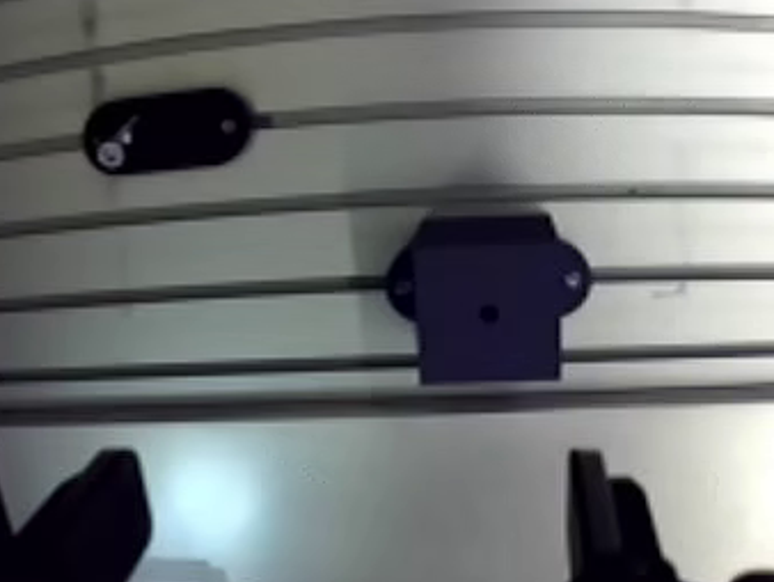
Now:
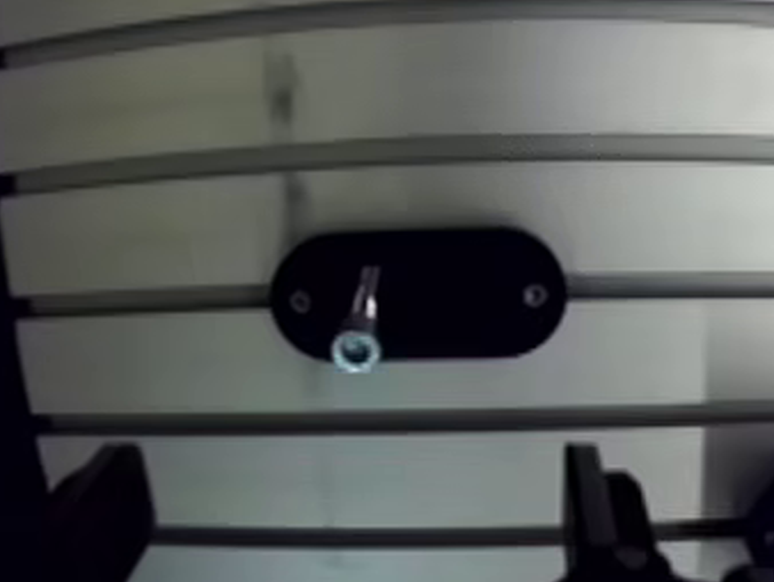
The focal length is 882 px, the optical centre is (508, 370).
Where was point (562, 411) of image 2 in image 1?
[256, 201]
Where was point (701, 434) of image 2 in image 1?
[347, 214]
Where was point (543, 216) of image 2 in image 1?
[243, 79]
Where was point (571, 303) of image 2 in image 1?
[256, 131]
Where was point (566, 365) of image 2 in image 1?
[257, 171]
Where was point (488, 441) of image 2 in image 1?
[216, 223]
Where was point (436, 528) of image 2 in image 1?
[189, 285]
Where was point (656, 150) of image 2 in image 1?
[308, 32]
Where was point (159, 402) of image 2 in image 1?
[25, 213]
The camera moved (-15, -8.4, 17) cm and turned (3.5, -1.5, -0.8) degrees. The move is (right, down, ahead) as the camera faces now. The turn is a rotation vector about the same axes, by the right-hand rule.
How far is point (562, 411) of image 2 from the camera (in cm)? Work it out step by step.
In image 1: (256, 201)
Lens distortion: too large to triangulate
Depth by eye: about 33.5 cm
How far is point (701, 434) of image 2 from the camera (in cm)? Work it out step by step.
In image 1: (347, 214)
Lens distortion: small
Without the rotation = (347, 214) rotated by (-3.5, 1.5, 0.8) degrees = (374, 268)
Parallax in x = 374 - 701 = -327 px
Pixels from centre = 374 - 508 = -134 px
Depth = (focal length * move right - pixels from centre * move ahead) / parallax = (882 * (-15) - (-134) * 17) / (-327) = (-13230 - (-2278)) / (-327) = -10952 / (-327) = 33.5 cm
